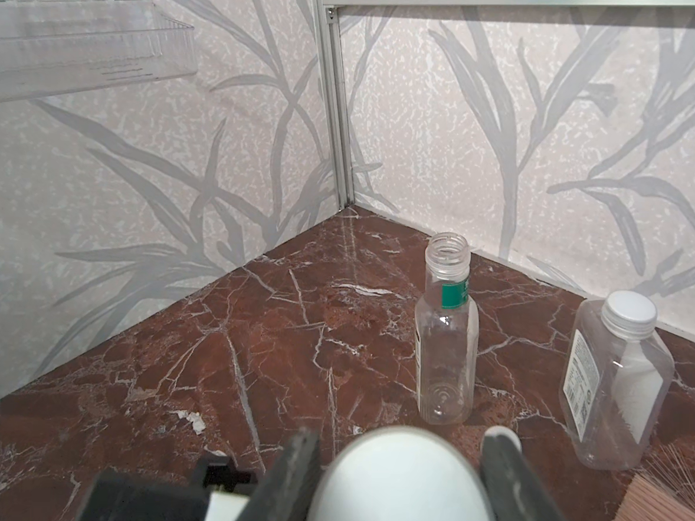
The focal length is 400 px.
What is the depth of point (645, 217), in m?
0.546
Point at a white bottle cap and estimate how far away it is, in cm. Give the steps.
Location: (628, 310)
Edge pixels: (619, 337), (638, 293)
Size in pixels = √((638 - 619)² + (337 - 293)²) = 48 px
Physical size ≈ 4.0 cm
Distance from the camera = focal length × physical size / size in pixels = 400 × 4.0 / 48 = 33.3 cm
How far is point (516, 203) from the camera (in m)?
0.666
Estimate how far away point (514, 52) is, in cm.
57.5
